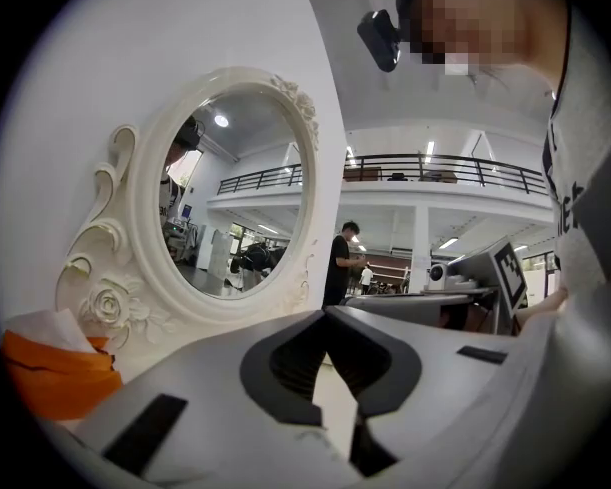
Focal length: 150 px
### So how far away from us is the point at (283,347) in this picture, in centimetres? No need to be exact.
6 centimetres

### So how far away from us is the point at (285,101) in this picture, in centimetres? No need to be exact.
34 centimetres

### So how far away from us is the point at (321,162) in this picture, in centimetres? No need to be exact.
59 centimetres

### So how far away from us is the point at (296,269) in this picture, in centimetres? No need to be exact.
50 centimetres

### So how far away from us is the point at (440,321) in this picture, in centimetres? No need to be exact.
8 centimetres

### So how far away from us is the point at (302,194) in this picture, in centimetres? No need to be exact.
57 centimetres

